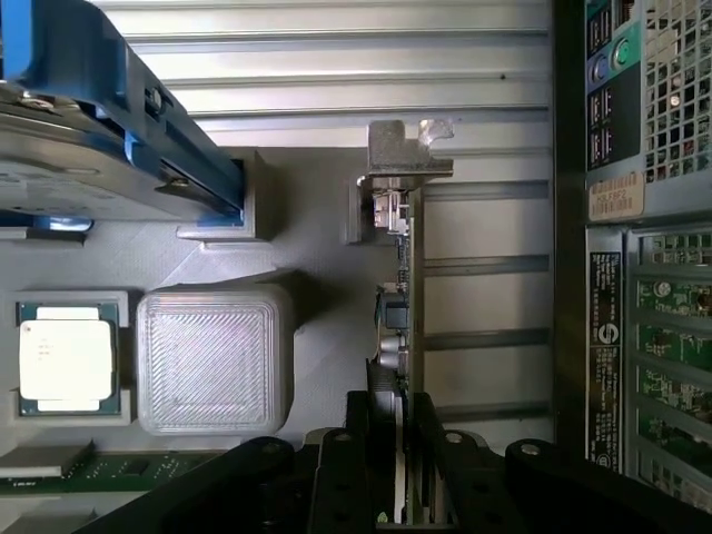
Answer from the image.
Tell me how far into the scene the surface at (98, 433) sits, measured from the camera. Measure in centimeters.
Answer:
About 21.9 cm
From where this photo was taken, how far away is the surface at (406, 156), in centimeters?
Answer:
About 12.5 cm
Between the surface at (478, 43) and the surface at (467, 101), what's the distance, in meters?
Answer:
About 0.031 m
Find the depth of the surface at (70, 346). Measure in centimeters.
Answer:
About 20.3 cm
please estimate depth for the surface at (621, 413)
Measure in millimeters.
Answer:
About 216 mm
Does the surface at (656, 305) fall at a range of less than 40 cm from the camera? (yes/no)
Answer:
Yes
